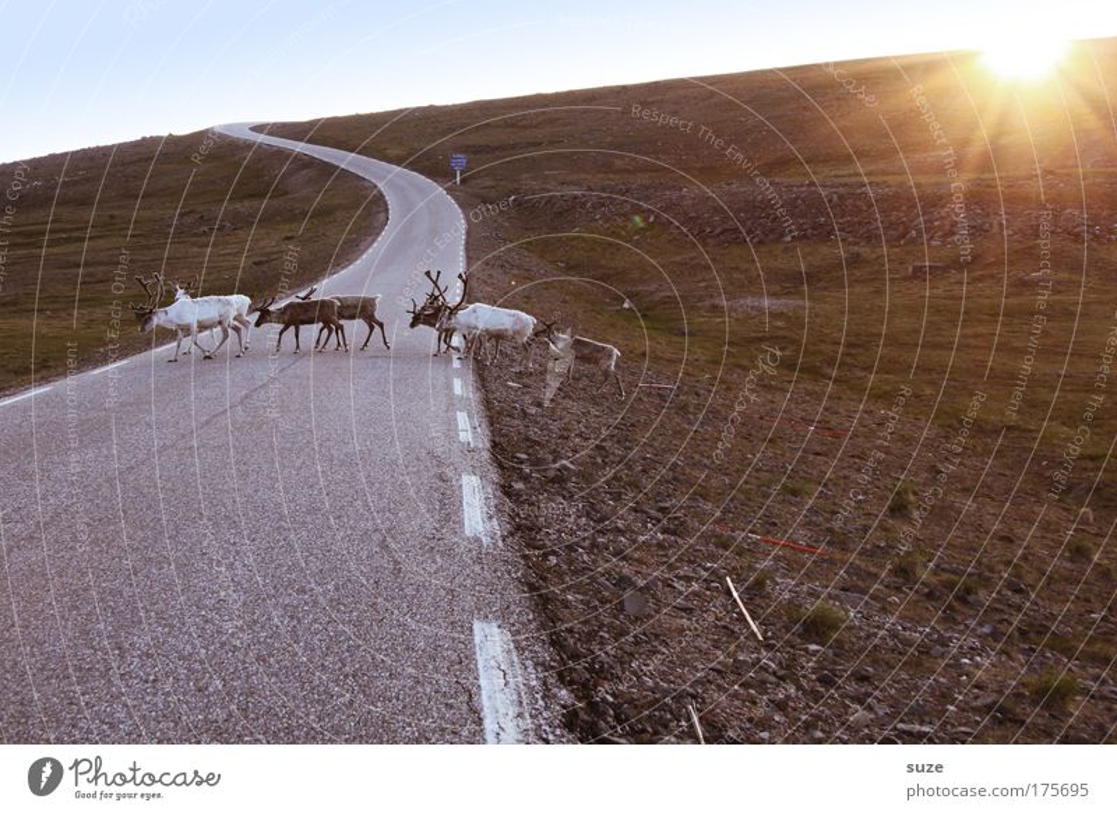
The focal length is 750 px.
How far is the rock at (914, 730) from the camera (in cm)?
671.9
